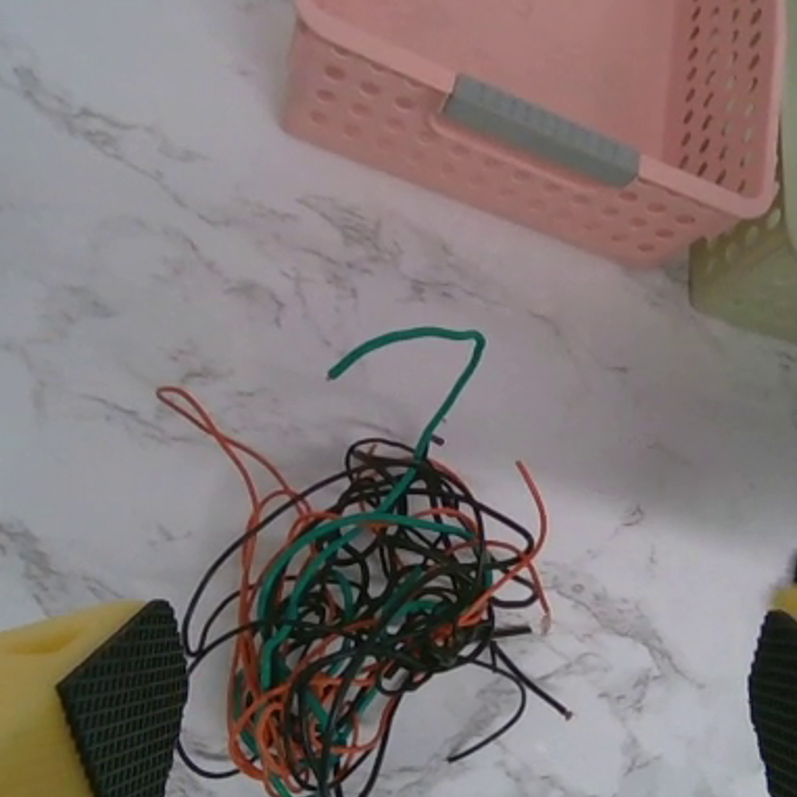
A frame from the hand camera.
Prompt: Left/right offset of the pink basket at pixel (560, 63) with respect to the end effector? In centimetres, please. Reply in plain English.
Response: Laterally, the pink basket at pixel (560, 63) lies away from the gripper tips by 4.4 cm right.

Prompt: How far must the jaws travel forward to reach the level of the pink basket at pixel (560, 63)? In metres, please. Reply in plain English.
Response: The remaining forward travel before the fingers are even with the pink basket at pixel (560, 63) is 0.396 m.

